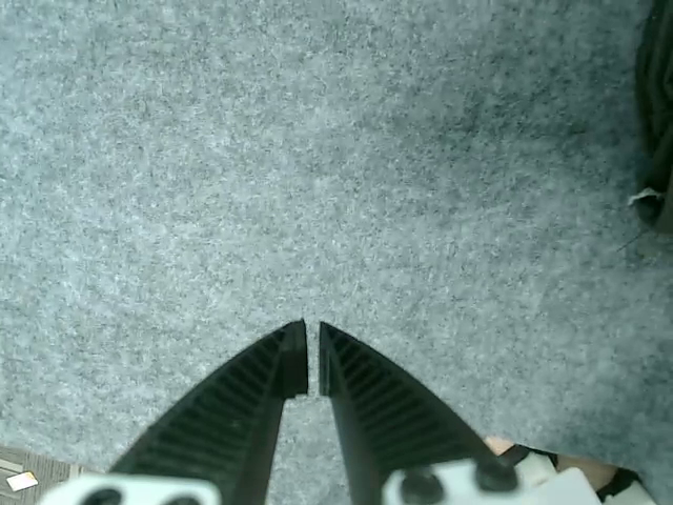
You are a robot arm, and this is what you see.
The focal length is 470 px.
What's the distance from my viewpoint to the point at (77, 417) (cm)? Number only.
26.3
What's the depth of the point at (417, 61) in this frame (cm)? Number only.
19.8
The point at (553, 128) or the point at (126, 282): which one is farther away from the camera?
point at (126, 282)
